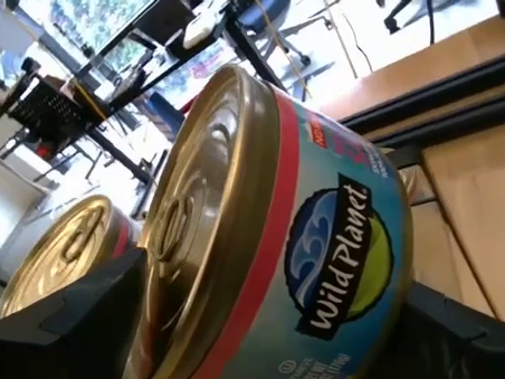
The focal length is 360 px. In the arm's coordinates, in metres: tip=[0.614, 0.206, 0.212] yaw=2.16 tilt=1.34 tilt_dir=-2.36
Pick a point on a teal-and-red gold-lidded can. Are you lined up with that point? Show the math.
Teal-and-red gold-lidded can: pixel (293, 236)
Where the gripper would land if lowered straight down: (239, 267)
Offset right in the picture ≈ 0.026 m
Offset up in the picture ≈ -0.024 m (measured parallel to the ground, though from here the point appears above the landing spot)
Picture right, in the arm's axes = (cos(yaw), sin(yaw)) = (cos(2.16), sin(2.16)) = (-0.556, 0.831)
Picture up, in the arm's axes = (-sin(yaw), cos(yaw)) = (-0.831, -0.556)
Move = offset right × picture right + offset up × picture up = 0.026 × (-0.556, 0.831) + (-0.024) × (-0.831, -0.556) = (0.005, 0.035) m
New position = tip + move = (0.614, 0.206) + (0.005, 0.035) = (0.619, 0.241) m
Distance to move = √(0.005² + 0.035²) = 0.035 m
Lined up (within 0.02 m)? 0.035 ≥ 0.02, so no
